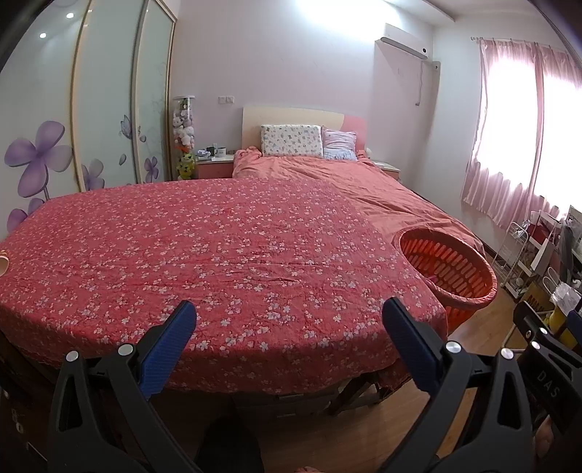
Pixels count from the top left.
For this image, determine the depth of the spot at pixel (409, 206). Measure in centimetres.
Roughly 136.1 cm.
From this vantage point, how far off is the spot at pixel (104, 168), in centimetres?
Roughly 104.4 cm.
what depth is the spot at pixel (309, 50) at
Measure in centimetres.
Roughly 193.2 cm.
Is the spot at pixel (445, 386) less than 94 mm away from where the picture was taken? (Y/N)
Y.
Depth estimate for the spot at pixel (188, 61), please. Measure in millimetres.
Roughly 1736 mm.
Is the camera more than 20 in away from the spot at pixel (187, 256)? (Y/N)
N.
